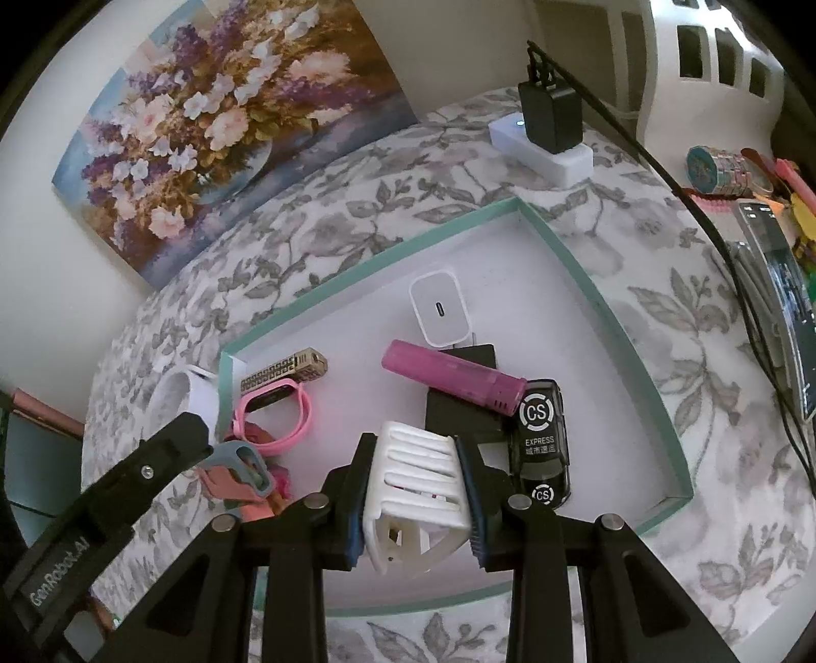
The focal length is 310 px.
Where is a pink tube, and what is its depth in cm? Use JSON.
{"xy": [451, 373], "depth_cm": 15.9}
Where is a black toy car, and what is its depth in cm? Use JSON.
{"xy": [543, 444], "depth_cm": 13.9}
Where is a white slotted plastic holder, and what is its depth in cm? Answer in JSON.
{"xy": [415, 485], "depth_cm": 8.8}
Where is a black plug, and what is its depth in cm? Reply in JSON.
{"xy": [548, 133], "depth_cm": 19.7}
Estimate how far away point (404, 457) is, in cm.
10.1
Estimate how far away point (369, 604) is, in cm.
15.8
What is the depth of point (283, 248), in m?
0.33
